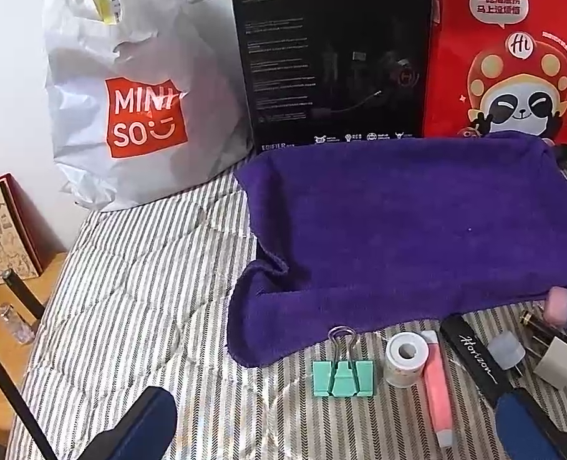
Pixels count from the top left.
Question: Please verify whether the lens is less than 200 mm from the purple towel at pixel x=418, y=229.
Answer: no

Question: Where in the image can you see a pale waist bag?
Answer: The camera can't see the pale waist bag from here.

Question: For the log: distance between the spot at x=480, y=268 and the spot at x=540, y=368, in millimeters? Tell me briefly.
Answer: I'd say 108 mm.

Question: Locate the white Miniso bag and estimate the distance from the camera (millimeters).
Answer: x=125, y=98, 349 mm

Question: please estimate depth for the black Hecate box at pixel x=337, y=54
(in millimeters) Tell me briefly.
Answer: It's about 387 mm away.

